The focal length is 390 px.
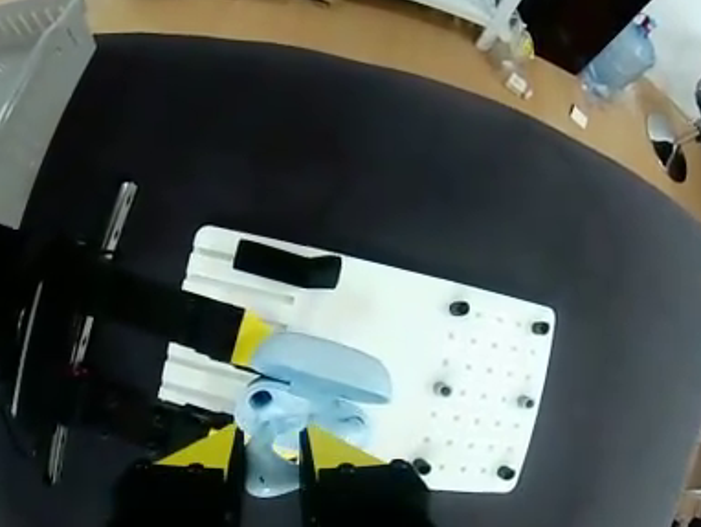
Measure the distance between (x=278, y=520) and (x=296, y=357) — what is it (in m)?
0.207

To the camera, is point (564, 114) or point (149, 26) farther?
point (564, 114)

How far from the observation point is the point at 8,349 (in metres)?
0.094

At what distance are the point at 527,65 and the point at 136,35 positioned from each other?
4.842 ft

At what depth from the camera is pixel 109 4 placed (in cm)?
108.0

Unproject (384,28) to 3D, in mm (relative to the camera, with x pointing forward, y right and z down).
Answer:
(1209, 154, -840)

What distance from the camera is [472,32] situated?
1.282 meters

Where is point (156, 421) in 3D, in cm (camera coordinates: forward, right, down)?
(12.1, -7.0, 5.8)

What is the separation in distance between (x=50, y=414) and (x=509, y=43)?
155.6cm

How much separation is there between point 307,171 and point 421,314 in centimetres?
13.6

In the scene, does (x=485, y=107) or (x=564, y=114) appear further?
(x=564, y=114)

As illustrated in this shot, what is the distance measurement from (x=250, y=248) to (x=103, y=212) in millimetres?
132

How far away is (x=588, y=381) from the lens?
1.001 ft

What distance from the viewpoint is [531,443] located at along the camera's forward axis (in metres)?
0.285

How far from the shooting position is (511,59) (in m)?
1.213

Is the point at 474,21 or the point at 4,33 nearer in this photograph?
the point at 4,33

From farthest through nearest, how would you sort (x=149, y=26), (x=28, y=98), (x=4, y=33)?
(x=149, y=26)
(x=4, y=33)
(x=28, y=98)

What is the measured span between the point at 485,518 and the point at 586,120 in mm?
1561

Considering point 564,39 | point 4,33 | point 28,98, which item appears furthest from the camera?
point 564,39

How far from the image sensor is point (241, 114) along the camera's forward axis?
29.1cm

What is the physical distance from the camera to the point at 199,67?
0.294 metres

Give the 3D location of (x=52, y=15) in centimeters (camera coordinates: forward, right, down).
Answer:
(22.9, -26.5, -24.9)

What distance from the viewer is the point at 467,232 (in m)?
0.305
